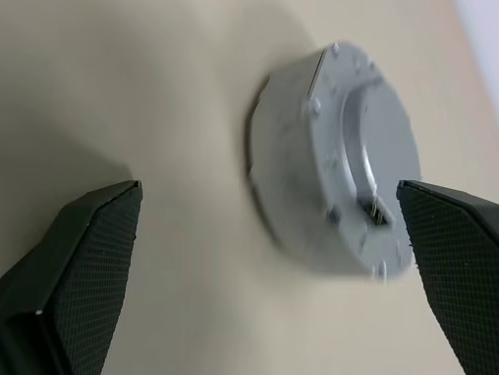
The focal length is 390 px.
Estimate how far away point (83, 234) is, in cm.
6.7
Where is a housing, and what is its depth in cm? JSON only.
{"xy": [337, 160], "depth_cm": 11.8}
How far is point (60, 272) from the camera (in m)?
0.060
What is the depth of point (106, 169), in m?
0.093
